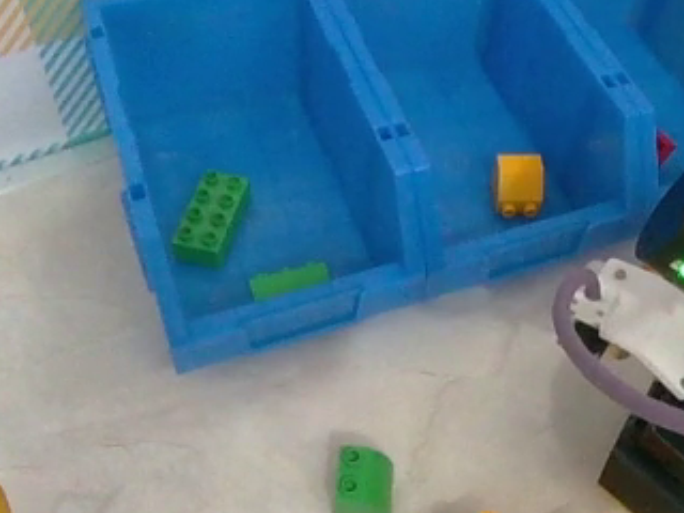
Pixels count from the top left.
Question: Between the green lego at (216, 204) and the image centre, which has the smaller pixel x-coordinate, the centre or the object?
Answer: the object

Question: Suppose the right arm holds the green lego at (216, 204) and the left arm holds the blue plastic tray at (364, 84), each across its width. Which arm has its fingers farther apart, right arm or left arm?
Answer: left arm

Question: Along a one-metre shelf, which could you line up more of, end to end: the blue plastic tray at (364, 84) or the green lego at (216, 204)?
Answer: the green lego

